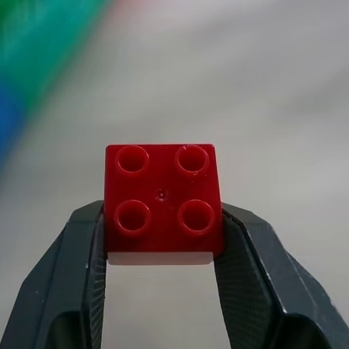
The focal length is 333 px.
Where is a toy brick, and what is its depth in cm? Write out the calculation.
Position in the image: (162, 200)
Endpoints: (104, 199), (220, 199)
Size in the image = 220 − 104 = 116 px
Physical size ≈ 3.2 cm
Distance from the camera = focal length × physical size / size in the image = 333 × 3.2 / 116 = 9.2 cm
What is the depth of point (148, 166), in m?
0.095
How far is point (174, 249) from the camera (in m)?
0.085
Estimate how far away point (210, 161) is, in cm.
9.4
